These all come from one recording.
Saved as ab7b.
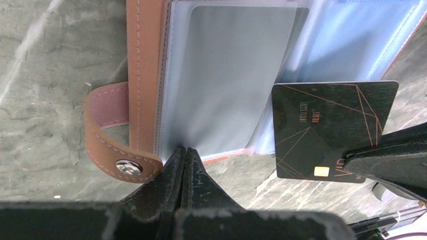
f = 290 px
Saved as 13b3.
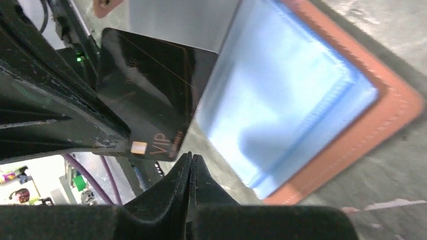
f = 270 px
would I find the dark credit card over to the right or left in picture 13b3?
Left.
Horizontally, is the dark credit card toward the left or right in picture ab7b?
Right.
